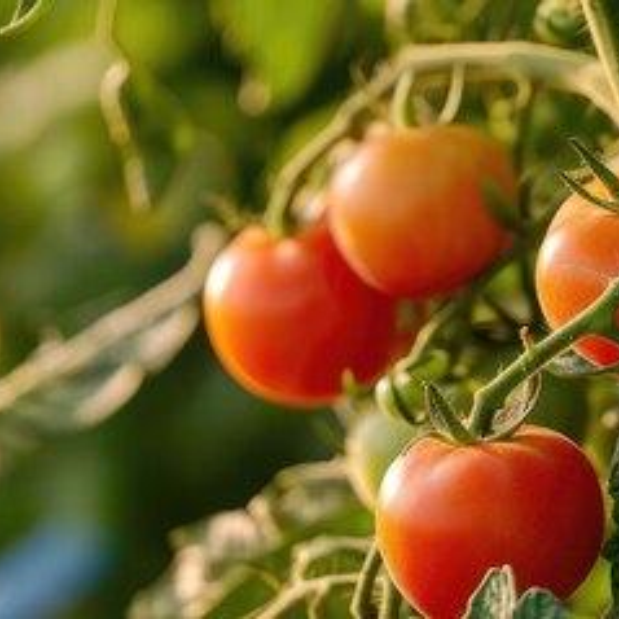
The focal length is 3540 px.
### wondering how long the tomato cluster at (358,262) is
About 10.9cm.

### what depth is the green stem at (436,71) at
About 109.1cm.

